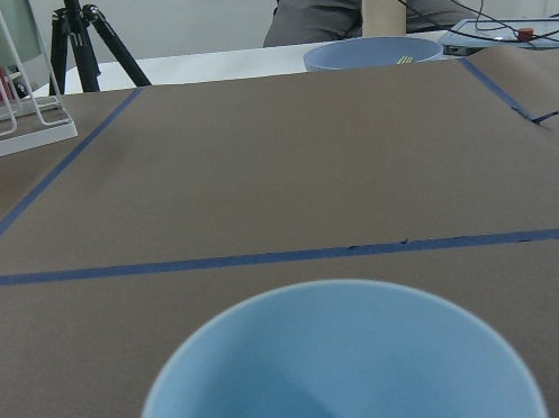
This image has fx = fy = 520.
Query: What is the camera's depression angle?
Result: roughly 29°
